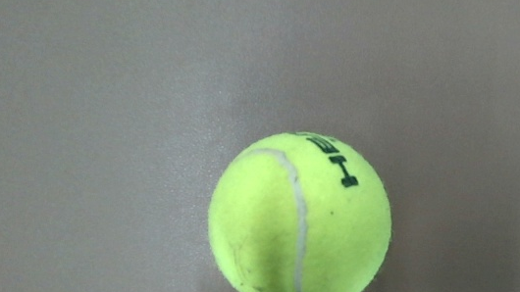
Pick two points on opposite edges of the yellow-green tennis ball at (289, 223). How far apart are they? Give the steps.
Real size ≈ 6.2 cm
Edge pixels: (209, 223), (390, 223)
Apparent size = 390 - 209 = 181 px
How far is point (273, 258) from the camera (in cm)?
11.4
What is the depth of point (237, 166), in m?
0.126
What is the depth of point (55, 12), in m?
0.169
